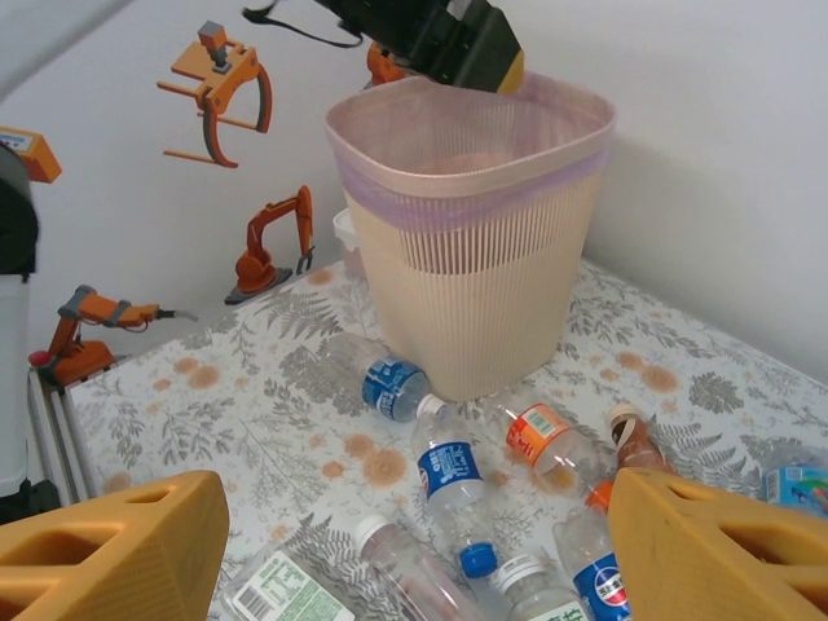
How wide does the orange label located at <544, 434> measure, in cm? No need to be exact. Digits only. 5
depth of the orange label located at <544, 434>
Measure in cm. No need to be exact. Digits only. 49
How far apart, point to point, are the blue label located at <383, 383> and the orange label located at <544, 434>, in cm? No need to be exact. Digits only. 18
Distance of the blue label located at <383, 383> from the lens, in cm? No need to be exact. Digits only. 56
